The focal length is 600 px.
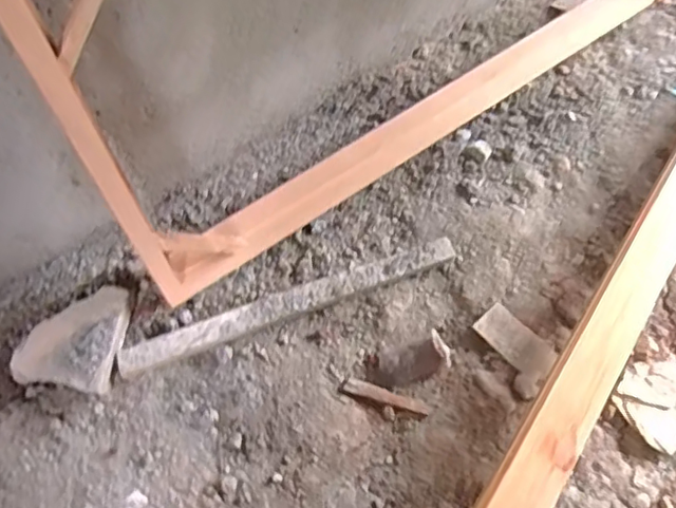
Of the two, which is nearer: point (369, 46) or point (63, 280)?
point (63, 280)

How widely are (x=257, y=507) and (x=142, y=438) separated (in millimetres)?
281

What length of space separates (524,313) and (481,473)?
383mm

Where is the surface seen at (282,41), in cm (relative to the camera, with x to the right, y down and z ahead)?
(-12.6, -48.2, 132.3)

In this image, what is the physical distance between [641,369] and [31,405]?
52.99 inches

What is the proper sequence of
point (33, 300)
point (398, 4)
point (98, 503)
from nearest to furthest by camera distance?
point (98, 503) → point (33, 300) → point (398, 4)

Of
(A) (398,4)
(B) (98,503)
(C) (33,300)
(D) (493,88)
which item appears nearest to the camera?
(B) (98,503)

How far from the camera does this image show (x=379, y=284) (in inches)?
56.84

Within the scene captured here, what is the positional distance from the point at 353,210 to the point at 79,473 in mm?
852

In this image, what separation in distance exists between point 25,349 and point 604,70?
170.2 cm

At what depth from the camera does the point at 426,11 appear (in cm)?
158.8

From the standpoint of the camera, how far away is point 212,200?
4.893 feet

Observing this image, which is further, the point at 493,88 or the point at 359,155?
the point at 493,88

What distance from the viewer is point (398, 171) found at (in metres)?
1.565

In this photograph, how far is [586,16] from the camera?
1771mm

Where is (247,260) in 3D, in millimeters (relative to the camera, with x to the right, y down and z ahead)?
(-215, 14, 1407)

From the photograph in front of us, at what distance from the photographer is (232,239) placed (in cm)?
136.5

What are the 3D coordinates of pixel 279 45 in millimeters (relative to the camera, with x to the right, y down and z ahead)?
(-134, -473, 1324)

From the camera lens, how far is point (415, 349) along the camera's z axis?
1365 mm

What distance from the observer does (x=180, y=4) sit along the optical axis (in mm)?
1052

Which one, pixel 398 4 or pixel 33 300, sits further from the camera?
pixel 398 4

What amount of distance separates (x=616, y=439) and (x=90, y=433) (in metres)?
1.130

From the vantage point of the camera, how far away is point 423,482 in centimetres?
129.2
